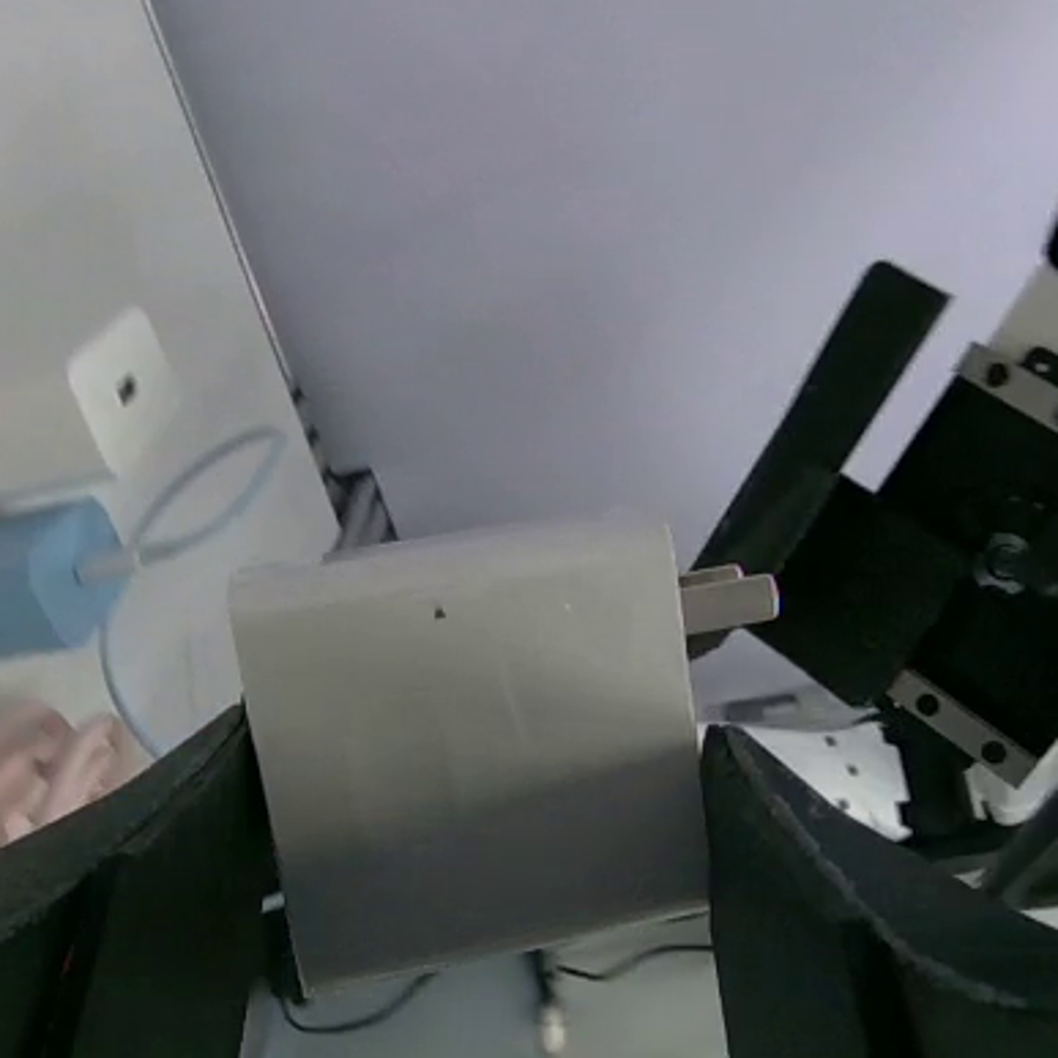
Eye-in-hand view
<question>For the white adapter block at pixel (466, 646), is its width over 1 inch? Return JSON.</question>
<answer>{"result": true}</answer>
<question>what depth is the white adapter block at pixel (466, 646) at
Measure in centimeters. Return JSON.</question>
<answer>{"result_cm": 13.1}</answer>
